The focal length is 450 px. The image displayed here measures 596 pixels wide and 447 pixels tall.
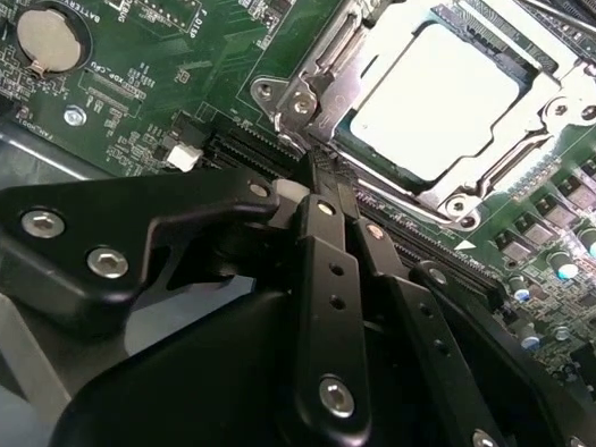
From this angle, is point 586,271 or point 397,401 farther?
point 586,271

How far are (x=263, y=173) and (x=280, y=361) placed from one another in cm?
10.2

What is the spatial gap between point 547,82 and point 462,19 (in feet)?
0.112

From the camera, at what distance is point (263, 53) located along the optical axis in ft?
0.468

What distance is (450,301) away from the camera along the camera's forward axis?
11.0 cm

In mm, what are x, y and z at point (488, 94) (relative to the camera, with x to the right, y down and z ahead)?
(60, -40, 140)

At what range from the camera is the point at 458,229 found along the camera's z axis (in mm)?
179

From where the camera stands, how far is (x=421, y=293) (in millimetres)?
101

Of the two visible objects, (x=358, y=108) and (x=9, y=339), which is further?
(x=358, y=108)

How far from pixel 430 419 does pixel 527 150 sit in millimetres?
115

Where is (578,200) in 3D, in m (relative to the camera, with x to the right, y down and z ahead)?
(0.101, -0.008, 0.162)

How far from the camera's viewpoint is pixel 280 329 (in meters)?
0.080

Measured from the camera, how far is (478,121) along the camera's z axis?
0.478 ft

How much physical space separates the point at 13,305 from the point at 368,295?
71 millimetres

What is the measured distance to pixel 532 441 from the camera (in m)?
0.084

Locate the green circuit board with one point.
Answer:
[201,58]

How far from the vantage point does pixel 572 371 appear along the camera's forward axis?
0.224m

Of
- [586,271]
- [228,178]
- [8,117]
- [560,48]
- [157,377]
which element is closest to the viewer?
[157,377]

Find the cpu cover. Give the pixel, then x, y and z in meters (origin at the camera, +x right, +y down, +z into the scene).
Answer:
(350,40), at (0.016, -0.055, 0.133)
